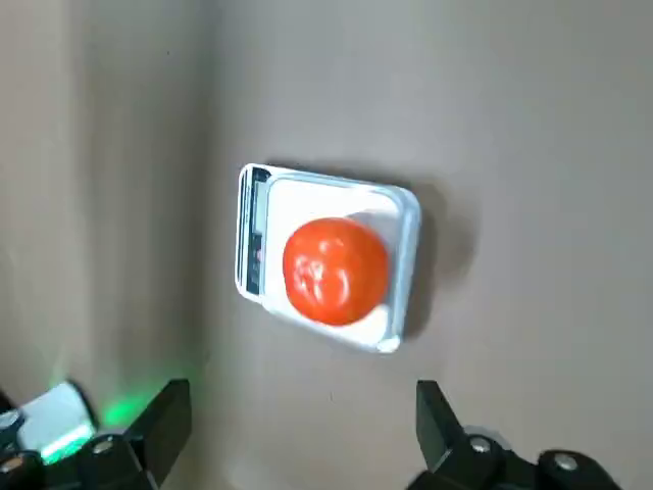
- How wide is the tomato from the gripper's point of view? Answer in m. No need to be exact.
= 0.08
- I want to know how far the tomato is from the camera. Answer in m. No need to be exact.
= 0.28
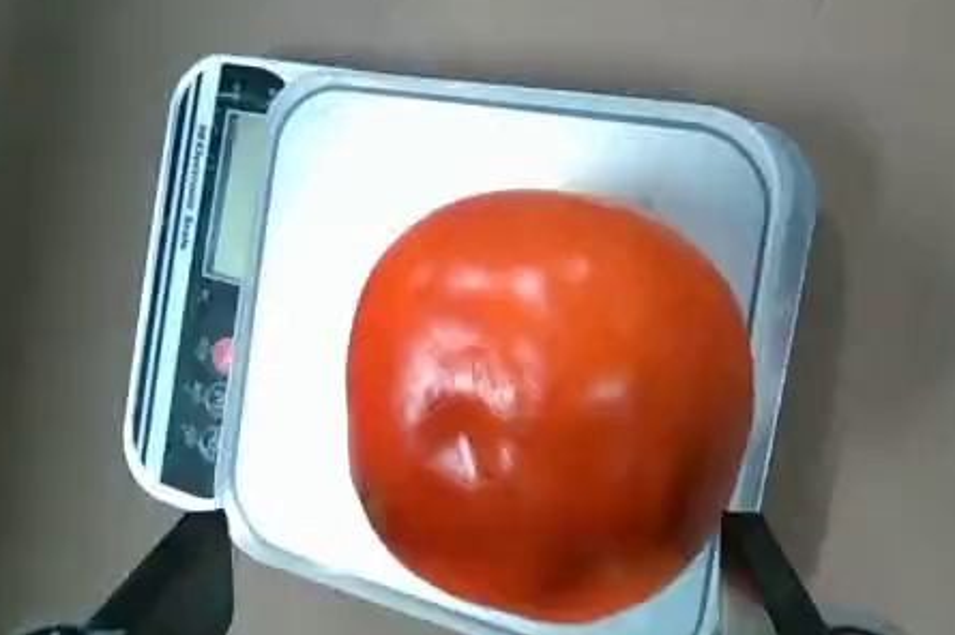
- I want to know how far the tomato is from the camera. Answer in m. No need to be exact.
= 0.14
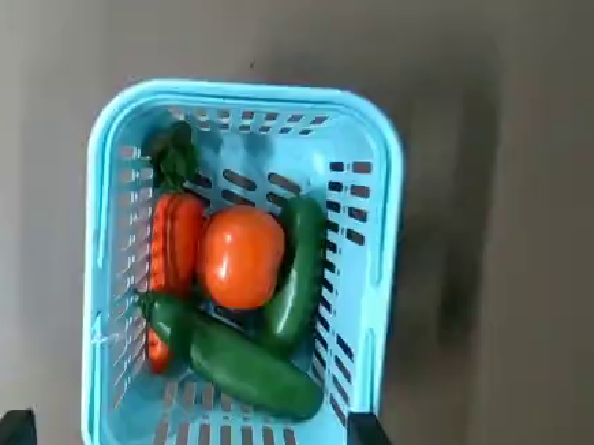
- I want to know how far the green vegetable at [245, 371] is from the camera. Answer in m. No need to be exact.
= 0.43
